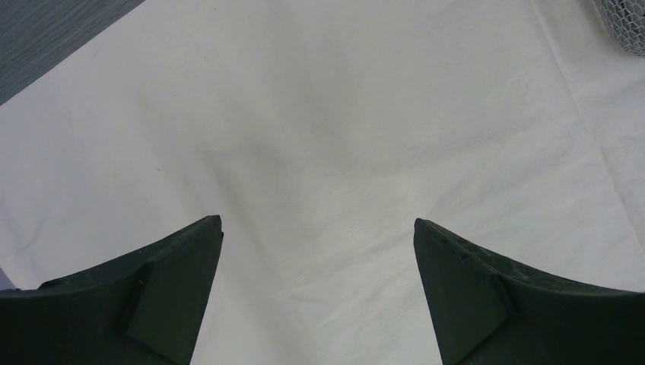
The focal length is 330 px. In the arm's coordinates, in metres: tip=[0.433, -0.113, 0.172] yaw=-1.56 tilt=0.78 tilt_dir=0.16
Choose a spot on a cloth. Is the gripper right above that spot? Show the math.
Cloth: pixel (335, 118)
Where the gripper would land: (342, 188)
Error right in the picture ≈ -0.007 m
Error up in the picture ≈ 0.061 m
Picture right, in the arm's axes = (cos(yaw), sin(yaw)) = (cos(-1.56), sin(-1.56)) = (0.011, -1.000)
Picture up, in the arm's axes = (-sin(yaw), cos(yaw)) = (1.000, 0.011)
Move = error right × picture right + error up × picture up = -0.007 × (0.011, -1.000) + 0.061 × (1.000, 0.011) = (0.061, 0.008) m
Target = tip + move = (0.433, -0.113) + (0.061, 0.008) = (0.494, -0.105) m
Distance to move = √(0.061² + 0.008²) = 0.062 m
Lined up (within 0.02 m)? 0.062 ≥ 0.02, so no
